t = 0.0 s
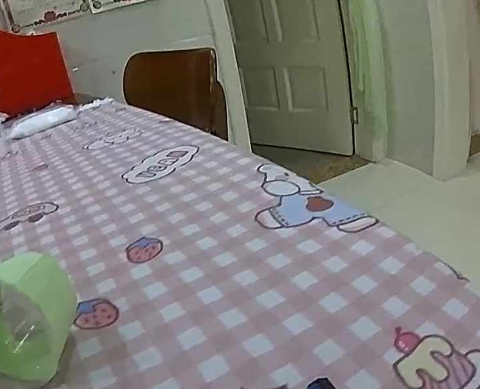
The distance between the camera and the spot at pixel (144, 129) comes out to 564 mm.
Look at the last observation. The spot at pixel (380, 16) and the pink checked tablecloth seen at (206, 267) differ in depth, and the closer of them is the pink checked tablecloth seen at (206, 267).
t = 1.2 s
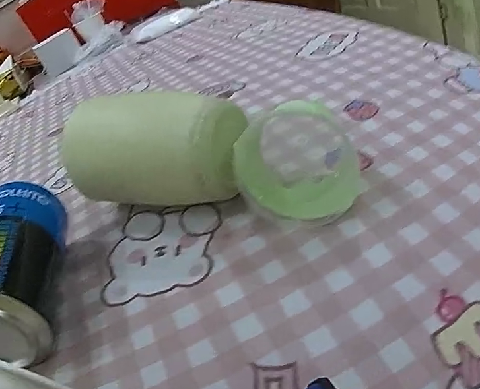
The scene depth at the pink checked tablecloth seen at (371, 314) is 165 mm.
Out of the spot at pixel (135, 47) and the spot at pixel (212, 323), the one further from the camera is the spot at pixel (135, 47).
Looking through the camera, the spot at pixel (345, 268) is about 189 mm away.
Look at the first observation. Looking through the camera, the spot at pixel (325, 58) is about 2152 mm away.
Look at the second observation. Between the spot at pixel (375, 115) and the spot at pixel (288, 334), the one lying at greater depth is the spot at pixel (375, 115).
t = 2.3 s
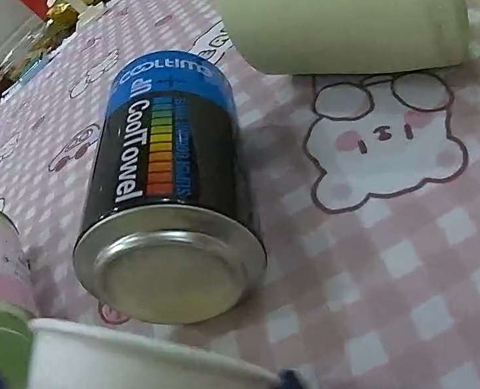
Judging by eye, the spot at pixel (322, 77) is 216 mm from the camera.
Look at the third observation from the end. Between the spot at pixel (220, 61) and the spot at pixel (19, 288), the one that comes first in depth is the spot at pixel (19, 288).
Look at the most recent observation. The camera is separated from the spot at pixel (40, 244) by 268 mm.
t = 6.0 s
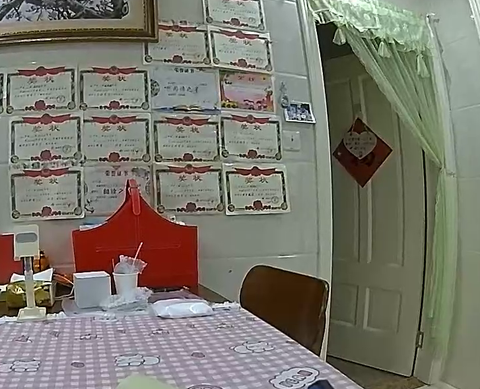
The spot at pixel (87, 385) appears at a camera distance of 520 mm.
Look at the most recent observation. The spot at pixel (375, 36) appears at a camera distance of 1939 mm.
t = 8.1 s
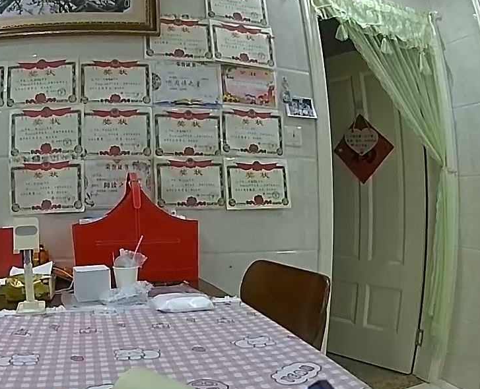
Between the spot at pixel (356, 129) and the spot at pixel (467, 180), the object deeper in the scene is the spot at pixel (356, 129).
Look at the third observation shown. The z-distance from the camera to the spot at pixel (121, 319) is 178 mm.
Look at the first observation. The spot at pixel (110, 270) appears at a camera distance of 254 mm.
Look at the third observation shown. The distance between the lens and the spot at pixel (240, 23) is 181 mm.
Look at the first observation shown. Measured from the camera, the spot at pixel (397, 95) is 2060 mm away.
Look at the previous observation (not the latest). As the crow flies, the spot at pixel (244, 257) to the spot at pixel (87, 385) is 1149 mm.
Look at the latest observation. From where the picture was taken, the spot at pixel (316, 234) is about 1767 mm away.
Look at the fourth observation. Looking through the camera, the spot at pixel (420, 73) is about 2043 mm away.
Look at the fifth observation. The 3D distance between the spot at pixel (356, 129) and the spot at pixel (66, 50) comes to 1796 mm.
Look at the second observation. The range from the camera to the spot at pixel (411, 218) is 202 mm.
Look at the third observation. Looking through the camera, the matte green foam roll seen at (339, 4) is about 152 mm away.
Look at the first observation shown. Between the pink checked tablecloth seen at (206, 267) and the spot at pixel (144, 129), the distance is 365 mm.
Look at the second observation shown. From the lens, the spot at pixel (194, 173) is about 222 mm away.
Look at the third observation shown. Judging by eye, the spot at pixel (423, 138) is 158 mm from the camera.
